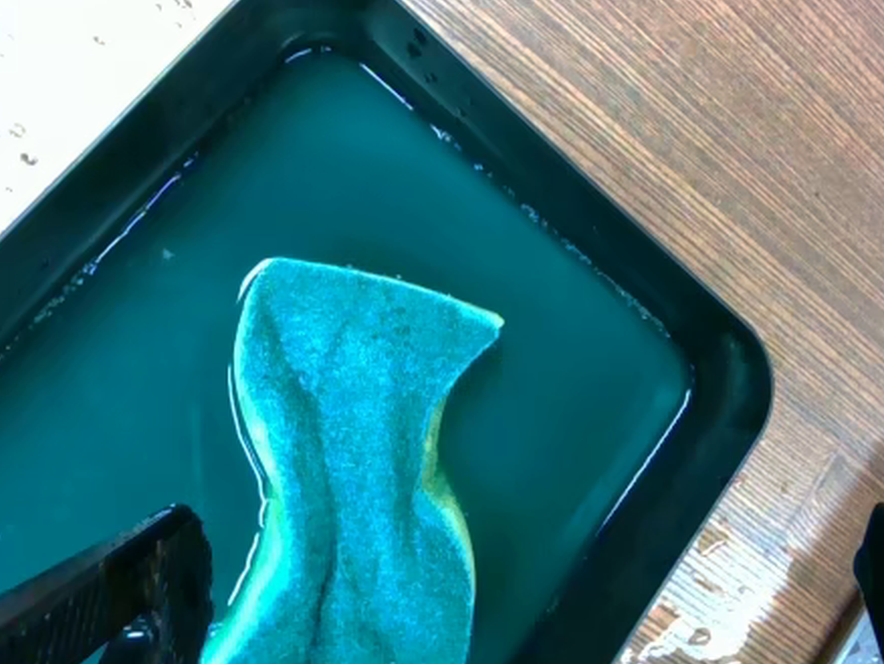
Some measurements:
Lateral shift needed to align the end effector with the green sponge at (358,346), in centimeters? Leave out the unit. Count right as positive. -4.6
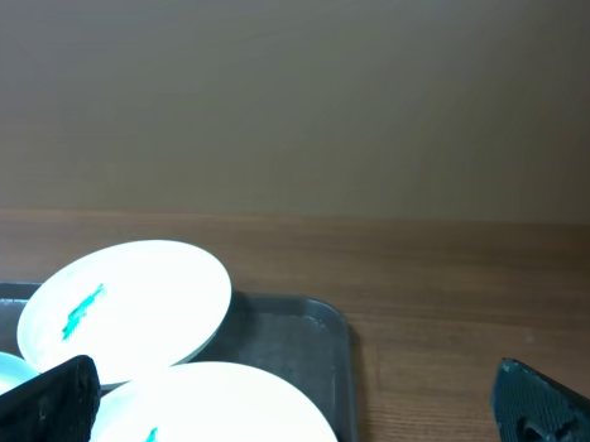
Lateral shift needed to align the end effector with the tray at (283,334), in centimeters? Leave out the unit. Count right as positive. -1.3
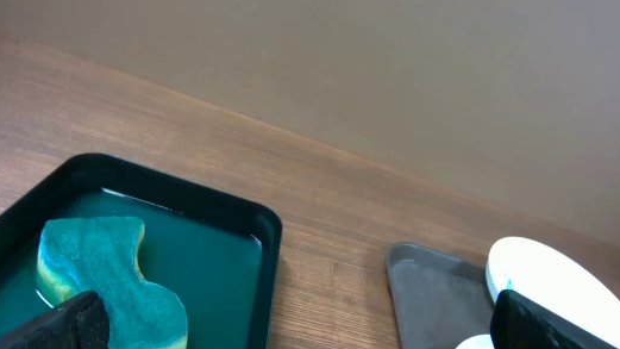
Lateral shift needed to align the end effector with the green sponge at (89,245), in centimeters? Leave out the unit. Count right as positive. -14.0
